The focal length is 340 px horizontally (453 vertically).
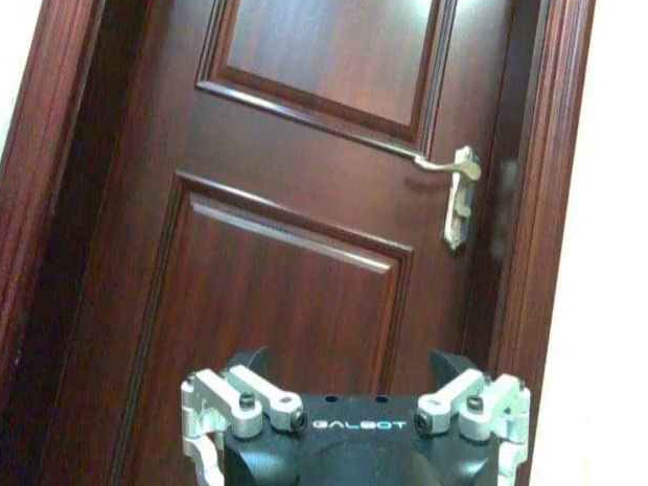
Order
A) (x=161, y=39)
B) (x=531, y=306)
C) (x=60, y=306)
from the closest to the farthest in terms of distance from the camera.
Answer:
(x=531, y=306)
(x=60, y=306)
(x=161, y=39)

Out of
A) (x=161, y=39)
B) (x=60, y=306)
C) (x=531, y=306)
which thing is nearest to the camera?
(x=531, y=306)

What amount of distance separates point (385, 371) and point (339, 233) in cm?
20.5

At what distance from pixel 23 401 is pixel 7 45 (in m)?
0.425

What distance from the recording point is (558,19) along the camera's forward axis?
53.6cm

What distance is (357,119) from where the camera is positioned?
637 mm

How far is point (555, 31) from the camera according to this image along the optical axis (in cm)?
53.6

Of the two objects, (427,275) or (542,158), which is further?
(427,275)

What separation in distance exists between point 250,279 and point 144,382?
22.9 cm

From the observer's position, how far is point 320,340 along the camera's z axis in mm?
613

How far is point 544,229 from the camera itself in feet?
1.659

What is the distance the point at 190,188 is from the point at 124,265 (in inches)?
6.10

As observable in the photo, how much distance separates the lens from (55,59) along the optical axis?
0.518m

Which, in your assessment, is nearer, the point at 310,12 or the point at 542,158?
the point at 542,158

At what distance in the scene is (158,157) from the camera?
2.055ft

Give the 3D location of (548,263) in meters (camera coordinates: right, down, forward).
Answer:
(0.339, 0.024, 0.500)

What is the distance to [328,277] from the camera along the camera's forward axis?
24.37 inches

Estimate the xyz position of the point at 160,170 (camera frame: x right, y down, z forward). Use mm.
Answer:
(-298, -99, 625)

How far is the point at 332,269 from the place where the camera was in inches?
24.42

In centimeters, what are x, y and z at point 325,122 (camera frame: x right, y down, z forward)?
(0.4, -16.9, 63.6)

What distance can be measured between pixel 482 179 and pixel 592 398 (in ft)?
1.039

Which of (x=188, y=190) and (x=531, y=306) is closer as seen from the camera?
(x=531, y=306)

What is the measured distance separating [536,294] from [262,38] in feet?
1.889
